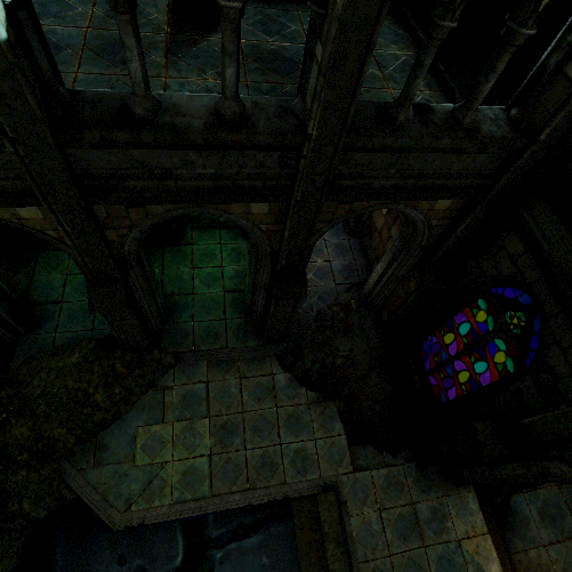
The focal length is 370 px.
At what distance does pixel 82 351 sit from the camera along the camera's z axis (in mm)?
8693

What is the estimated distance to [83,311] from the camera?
9287mm

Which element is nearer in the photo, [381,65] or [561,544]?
[381,65]

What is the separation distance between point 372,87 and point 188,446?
27.6ft

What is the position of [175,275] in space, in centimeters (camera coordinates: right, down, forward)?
(-303, -32, 1006)

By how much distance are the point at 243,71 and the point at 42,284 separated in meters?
7.31

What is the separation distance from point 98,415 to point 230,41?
26.0 ft

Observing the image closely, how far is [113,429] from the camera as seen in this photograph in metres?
8.31

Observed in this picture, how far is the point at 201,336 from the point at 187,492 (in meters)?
3.38

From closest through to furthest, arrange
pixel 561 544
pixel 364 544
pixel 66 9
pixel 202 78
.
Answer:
pixel 202 78, pixel 66 9, pixel 364 544, pixel 561 544

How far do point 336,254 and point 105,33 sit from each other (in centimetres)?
765

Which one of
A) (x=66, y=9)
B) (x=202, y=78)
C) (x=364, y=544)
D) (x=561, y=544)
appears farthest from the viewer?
(x=561, y=544)

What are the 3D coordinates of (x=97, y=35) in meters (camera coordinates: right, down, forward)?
(-3.36, -4.47, 6.31)

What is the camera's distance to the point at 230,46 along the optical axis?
11.8ft

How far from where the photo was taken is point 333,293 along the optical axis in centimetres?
1050

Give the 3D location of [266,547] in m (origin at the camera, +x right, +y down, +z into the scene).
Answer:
(-0.40, 5.42, 7.97)

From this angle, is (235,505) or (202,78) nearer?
(202,78)

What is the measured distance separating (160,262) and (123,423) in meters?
4.16

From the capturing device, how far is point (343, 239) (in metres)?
11.5

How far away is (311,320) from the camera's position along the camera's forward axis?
9.97 m

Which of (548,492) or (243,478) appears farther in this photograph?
(548,492)

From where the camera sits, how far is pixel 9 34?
309cm

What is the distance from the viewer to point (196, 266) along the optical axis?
10.3 meters
